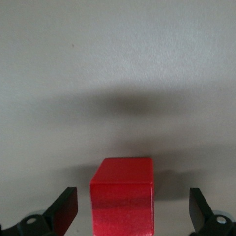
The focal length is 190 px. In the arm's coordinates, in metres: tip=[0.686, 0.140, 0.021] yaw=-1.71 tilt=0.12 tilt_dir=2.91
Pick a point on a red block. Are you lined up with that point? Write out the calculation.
Red block: pixel (122, 199)
Where the gripper would land: (134, 192)
Gap right in the image ~ -0.006 m
Gap up in the image ~ 0.008 m (measured parallel to the ground, though from here the point appears below the landing spot)
Image right, in the arm's axes = (cos(yaw), sin(yaw)) = (cos(-1.71), sin(-1.71)) = (-0.139, -0.990)
Image up, in the arm's axes = (-sin(yaw), cos(yaw)) = (0.990, -0.139)
Move = gap right * image right + gap up * image up = -0.006 * (-0.139, -0.990) + 0.008 * (0.990, -0.139) = (0.009, 0.005) m
New position = tip + move = (0.686, 0.140) + (0.009, 0.005) = (0.695, 0.145) m
Length of the move = sqrt(0.009**2 + 0.005**2) = 0.010 m
Lined up (within 0.02 m)? 0.010 < 0.02, so yes
